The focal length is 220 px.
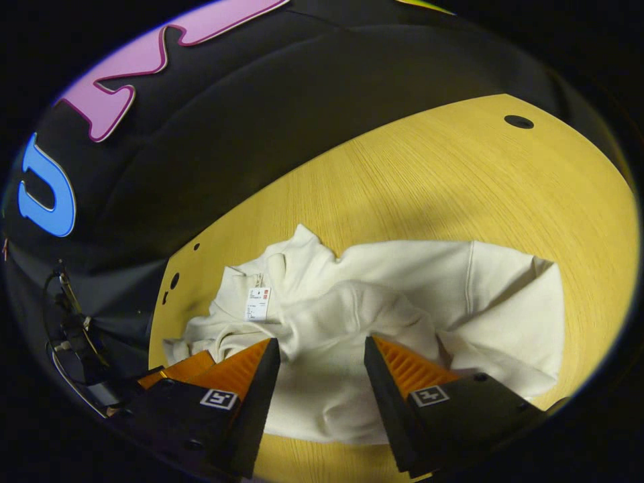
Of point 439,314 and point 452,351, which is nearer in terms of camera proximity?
point 452,351

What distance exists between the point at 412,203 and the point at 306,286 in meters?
0.163

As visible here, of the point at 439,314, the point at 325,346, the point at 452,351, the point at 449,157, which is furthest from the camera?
the point at 449,157

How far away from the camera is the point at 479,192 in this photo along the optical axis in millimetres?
185

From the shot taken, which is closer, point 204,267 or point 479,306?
point 479,306

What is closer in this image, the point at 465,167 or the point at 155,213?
the point at 465,167

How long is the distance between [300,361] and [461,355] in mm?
141

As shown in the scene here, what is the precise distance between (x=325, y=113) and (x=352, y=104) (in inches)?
1.87

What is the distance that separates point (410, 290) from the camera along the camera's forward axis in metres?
0.167

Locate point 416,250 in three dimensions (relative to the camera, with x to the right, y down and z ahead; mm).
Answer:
(86, 9, 182)

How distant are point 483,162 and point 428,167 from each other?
3.08 inches

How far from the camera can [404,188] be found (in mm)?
250

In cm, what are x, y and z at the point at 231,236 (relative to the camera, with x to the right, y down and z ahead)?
(-19.3, -1.3, 42.9)

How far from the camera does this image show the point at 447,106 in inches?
11.43

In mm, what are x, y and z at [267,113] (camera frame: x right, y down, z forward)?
(-82, -221, 266)

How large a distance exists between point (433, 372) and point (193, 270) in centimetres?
53.6

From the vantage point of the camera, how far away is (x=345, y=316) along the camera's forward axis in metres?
0.181

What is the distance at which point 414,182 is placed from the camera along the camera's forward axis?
0.246 metres

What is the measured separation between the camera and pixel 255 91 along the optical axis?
0.223 meters

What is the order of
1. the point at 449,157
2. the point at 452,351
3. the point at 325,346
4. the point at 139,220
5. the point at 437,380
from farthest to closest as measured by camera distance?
the point at 139,220, the point at 449,157, the point at 325,346, the point at 452,351, the point at 437,380

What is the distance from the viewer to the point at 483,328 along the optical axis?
106 millimetres

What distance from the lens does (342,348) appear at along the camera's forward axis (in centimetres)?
16.8

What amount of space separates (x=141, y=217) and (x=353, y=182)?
475 millimetres
